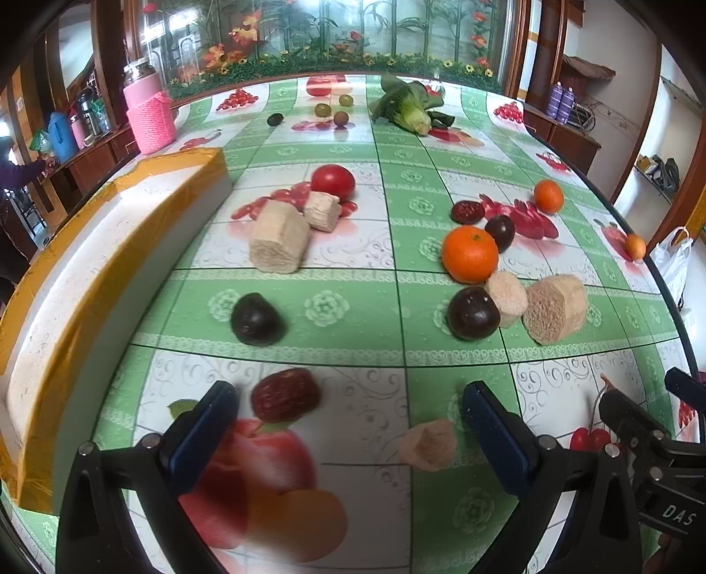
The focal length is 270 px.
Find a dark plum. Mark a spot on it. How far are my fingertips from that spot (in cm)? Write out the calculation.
Where the fingertips would meet: pixel (347, 375), depth ≈ 13.1 cm
Dark plum: pixel (256, 319), depth ≈ 11.7 cm
Ahead = object depth − fingertip depth = 11.7 − 13.1 = -1.4 cm
Right of the fingertips ≈ -4.1 cm
Down from the fingertips ≈ -2.8 cm
Straight-line distance = √(ahead² + right² + down²) = √((-1.4)² + (-4.1)² + (-2.8)²) = 5.2 cm
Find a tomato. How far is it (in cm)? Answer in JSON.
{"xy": [333, 180], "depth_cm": 17.7}
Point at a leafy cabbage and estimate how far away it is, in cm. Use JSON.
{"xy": [408, 107], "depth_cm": 28.2}
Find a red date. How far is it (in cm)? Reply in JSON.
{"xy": [285, 394], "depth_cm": 10.0}
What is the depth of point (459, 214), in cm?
18.0
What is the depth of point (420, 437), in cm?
10.2
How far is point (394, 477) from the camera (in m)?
0.09
